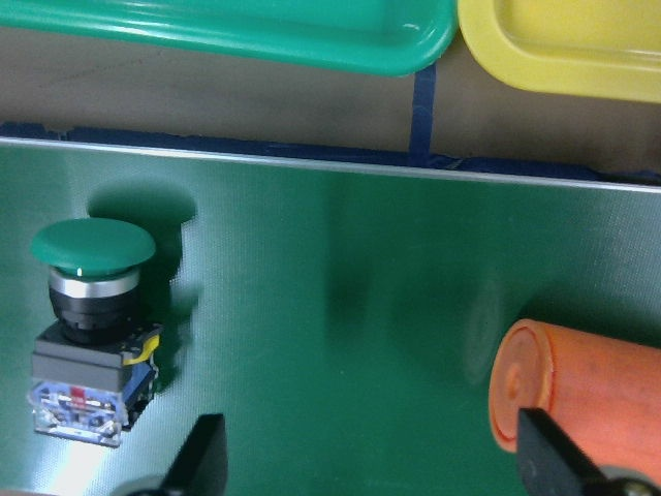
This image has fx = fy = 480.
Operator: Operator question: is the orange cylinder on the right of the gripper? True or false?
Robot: true
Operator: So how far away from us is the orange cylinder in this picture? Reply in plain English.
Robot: The orange cylinder sits about 15.4 centimeters away.
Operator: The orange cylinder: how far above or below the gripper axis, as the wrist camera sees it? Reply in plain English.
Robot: That's 1.5 centimeters up, gripper frame.
